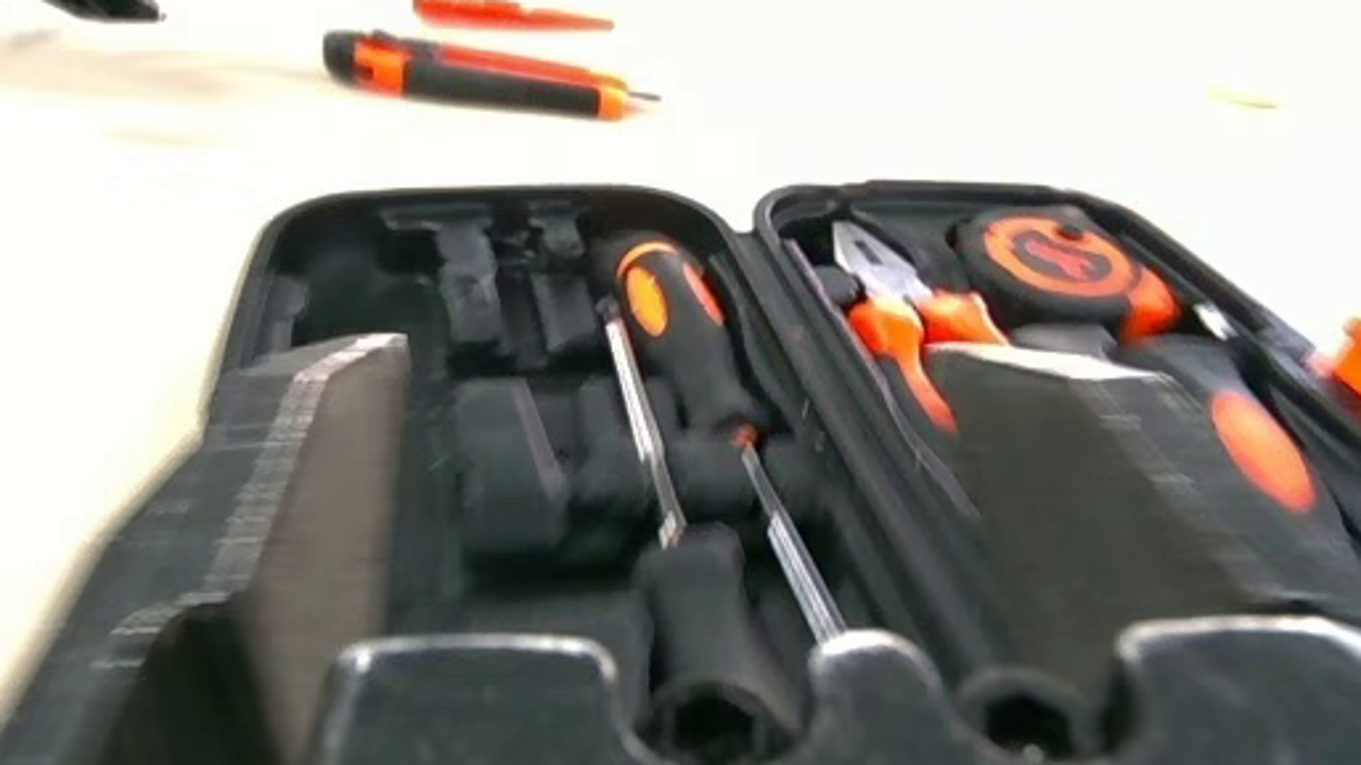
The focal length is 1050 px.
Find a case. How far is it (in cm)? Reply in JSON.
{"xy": [390, 705], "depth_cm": 5.5}
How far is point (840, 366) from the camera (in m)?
0.249
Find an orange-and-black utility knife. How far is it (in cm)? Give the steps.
Position in the image: (379, 62)
Edge pixels: (324, 53), (630, 104)
Span in pixels = √((630 - 324)² + (104 - 53)²) = 310 px
True span ≈ 12.8 cm
Depth = focal length · true span / span in pixels = 1050 · 12.8 / 310 = 43.4 cm
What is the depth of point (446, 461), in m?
0.237
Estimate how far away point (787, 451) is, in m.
0.231
